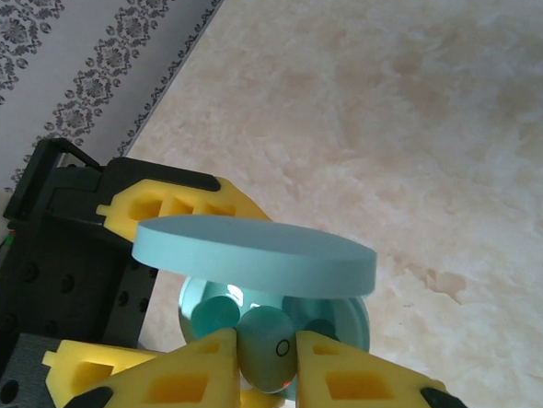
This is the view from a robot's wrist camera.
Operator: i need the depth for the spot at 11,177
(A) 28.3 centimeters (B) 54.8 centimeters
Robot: (B)
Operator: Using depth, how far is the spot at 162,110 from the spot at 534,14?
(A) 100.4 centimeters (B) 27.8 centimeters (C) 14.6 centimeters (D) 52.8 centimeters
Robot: (D)
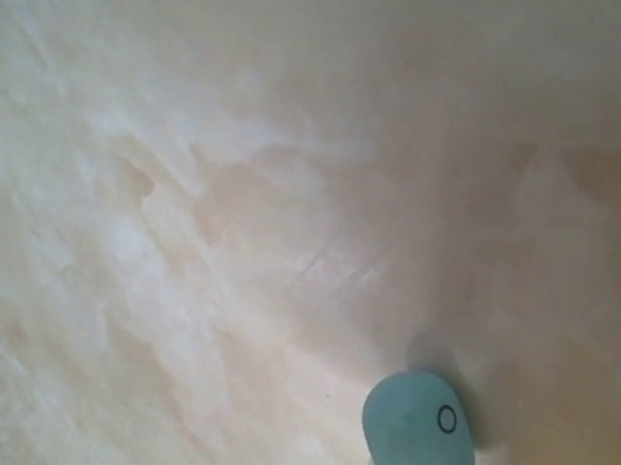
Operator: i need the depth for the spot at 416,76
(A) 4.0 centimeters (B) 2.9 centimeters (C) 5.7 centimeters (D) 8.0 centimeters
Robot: (D)
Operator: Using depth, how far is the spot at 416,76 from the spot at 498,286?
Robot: 3.0 centimeters.
